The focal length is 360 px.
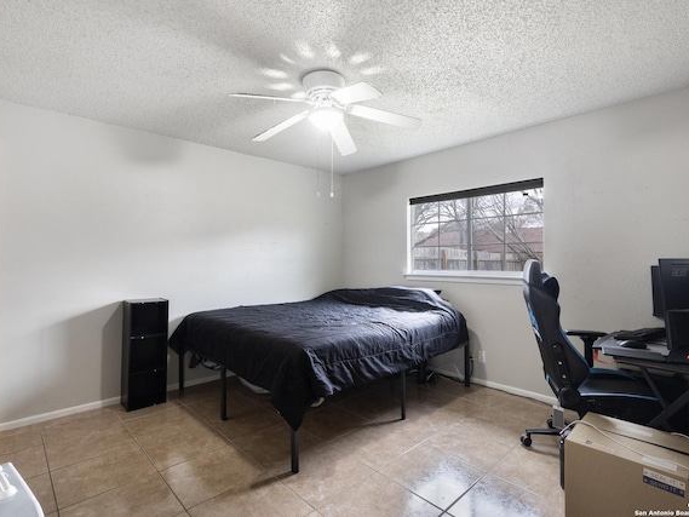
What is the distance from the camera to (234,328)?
2.78 metres

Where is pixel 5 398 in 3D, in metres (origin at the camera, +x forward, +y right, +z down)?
(2.66, -2.47, 1.02)

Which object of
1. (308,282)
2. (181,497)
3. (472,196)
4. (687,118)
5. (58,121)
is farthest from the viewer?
(308,282)

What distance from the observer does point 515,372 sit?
3.25 meters

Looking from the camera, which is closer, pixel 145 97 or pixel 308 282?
pixel 145 97

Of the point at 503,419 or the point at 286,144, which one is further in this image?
the point at 286,144

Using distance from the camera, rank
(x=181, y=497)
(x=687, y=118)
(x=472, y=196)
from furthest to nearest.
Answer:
1. (x=472, y=196)
2. (x=687, y=118)
3. (x=181, y=497)

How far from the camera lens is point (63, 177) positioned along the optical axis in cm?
293

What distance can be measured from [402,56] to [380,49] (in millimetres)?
155

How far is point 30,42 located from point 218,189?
191cm

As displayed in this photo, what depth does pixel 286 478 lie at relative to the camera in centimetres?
203

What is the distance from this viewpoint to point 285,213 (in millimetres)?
4378

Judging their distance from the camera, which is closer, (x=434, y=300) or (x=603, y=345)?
(x=603, y=345)

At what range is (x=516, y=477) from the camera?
2005 millimetres

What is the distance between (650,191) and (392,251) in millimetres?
2457

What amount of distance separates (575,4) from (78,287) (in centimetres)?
382

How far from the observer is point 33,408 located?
278 centimetres

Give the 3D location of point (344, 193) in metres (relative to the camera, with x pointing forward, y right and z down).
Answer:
(5.02, 0.01, -0.92)

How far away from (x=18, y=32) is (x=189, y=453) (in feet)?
8.45

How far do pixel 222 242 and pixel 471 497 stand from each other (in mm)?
3127

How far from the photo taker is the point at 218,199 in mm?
3820

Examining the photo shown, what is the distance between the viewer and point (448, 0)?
1633 millimetres

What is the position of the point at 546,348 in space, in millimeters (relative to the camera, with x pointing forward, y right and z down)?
(2019, 1154, 510)
